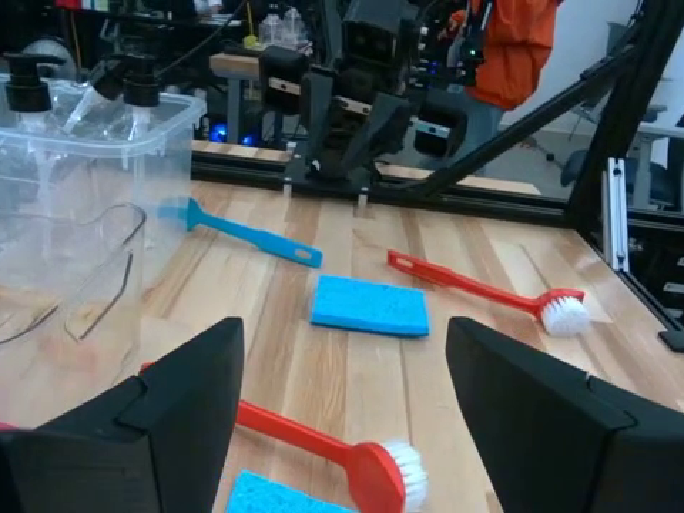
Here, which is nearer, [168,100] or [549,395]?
[549,395]

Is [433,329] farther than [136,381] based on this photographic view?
Yes

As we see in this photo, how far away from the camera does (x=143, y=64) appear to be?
1.107ft

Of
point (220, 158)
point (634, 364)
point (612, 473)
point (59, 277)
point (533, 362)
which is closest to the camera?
point (612, 473)

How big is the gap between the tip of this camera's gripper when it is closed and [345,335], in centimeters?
28.6

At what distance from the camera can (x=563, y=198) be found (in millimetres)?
700

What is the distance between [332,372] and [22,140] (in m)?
0.271

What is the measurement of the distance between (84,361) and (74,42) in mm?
4240

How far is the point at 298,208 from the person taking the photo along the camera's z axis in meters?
0.609

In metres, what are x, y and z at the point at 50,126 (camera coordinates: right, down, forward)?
(-0.211, -0.094, 0.316)

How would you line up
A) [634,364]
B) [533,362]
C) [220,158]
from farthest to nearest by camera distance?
[220,158] > [634,364] > [533,362]

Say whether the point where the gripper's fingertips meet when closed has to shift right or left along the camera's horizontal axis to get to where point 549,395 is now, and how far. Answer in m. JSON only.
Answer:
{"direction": "right", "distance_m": 0.029}

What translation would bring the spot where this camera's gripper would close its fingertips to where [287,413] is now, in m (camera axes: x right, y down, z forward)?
(-0.039, 0.087, 0.200)

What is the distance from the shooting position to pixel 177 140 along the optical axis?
1.252 feet

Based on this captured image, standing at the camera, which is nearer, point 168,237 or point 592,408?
point 592,408

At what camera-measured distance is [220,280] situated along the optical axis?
439 millimetres

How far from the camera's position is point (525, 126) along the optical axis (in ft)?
2.012

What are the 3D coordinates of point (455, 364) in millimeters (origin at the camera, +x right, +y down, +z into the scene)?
(25, 24, 104)

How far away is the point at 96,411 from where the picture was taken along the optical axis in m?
0.060

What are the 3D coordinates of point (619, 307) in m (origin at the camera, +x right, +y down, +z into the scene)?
(0.287, 0.053, 0.499)

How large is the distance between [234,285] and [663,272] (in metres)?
0.619

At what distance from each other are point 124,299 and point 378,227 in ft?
1.185

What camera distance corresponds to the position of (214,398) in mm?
81

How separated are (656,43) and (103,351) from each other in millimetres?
650

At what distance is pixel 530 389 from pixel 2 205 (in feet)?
1.259

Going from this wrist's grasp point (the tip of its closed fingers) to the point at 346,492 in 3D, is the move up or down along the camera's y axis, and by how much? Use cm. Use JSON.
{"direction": "down", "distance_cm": 11.7}

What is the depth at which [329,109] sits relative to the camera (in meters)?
0.404
